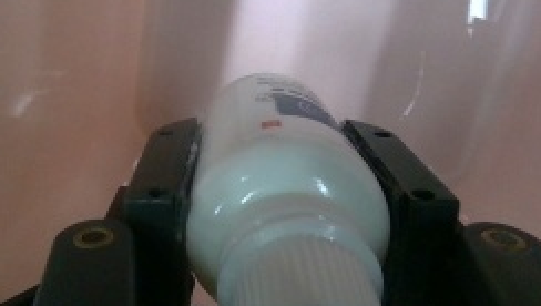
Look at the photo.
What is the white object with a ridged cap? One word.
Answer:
Bottle
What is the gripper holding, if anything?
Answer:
The gripper is holding a white bottle with a ridged cap.
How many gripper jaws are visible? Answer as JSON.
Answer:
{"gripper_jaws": 2}
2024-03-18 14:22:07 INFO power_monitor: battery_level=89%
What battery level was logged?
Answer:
89%
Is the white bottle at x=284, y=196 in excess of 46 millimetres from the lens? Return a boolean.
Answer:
true
